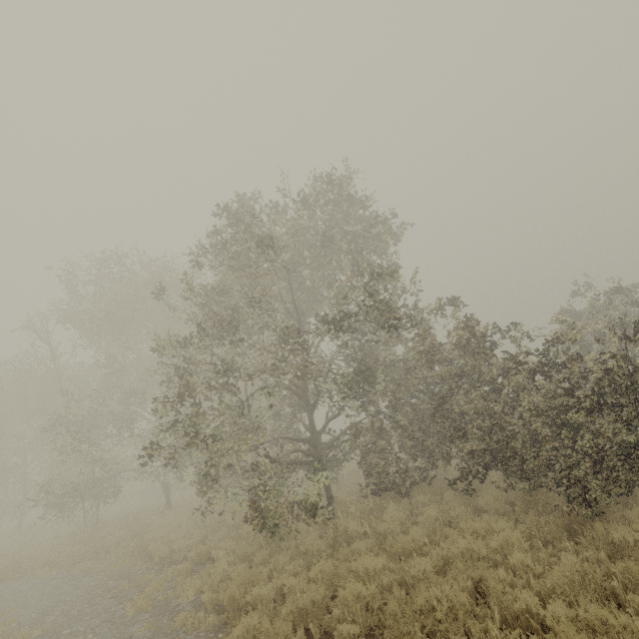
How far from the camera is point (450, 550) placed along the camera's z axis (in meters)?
6.93

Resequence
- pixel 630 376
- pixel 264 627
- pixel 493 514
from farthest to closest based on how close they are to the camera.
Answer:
pixel 493 514, pixel 630 376, pixel 264 627

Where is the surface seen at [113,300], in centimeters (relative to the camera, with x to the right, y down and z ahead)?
(-1139, -108, 1766)

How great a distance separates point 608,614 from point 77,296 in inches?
1021

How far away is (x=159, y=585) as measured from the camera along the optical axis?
8.89 m

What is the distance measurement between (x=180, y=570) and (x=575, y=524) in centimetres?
1038

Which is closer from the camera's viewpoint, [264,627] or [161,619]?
[264,627]

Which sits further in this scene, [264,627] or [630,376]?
[630,376]

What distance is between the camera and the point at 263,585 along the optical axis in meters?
6.52

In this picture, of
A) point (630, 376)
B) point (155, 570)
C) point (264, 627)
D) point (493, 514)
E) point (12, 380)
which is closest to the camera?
point (264, 627)

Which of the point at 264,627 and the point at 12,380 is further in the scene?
the point at 12,380

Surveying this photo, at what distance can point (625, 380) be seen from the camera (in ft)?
20.1

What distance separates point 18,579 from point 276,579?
13074 mm

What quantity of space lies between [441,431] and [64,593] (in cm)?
1310

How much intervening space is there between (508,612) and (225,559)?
7539 millimetres

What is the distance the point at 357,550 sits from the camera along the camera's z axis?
7.92 metres

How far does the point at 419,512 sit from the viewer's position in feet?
32.2

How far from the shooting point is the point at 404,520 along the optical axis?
368 inches

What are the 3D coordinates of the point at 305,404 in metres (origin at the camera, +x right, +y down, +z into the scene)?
(-0.54, 3.17, 11.87)

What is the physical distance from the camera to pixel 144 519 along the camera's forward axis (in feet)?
53.4

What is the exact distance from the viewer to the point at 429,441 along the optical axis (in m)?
11.4

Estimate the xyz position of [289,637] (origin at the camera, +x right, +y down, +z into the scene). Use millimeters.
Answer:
(-510, 5326, 5352)

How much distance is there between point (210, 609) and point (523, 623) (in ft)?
20.6
